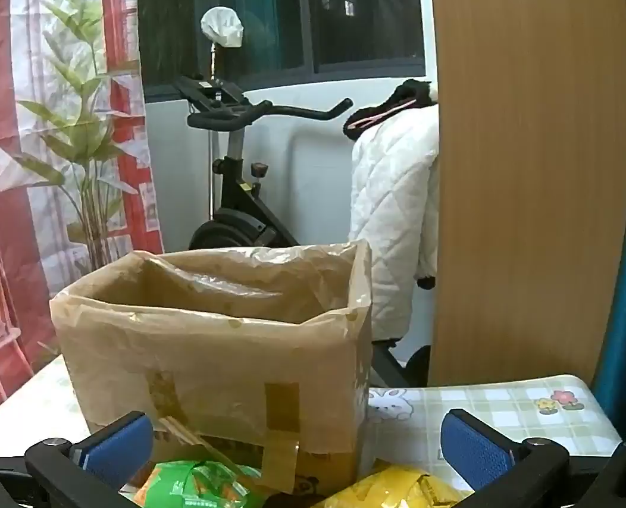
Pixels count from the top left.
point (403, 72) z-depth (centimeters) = 147
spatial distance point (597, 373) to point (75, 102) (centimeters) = 139
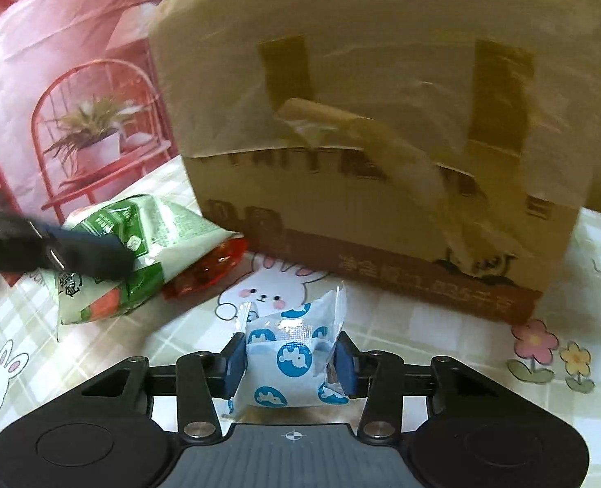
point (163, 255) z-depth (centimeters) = 19
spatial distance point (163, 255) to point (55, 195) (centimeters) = 90
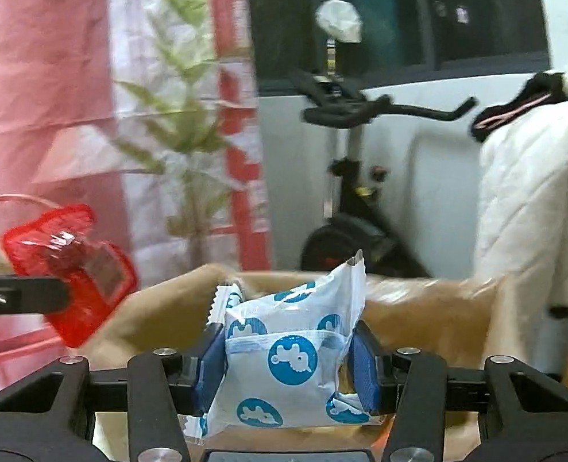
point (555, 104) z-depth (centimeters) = 73
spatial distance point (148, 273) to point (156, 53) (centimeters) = 60
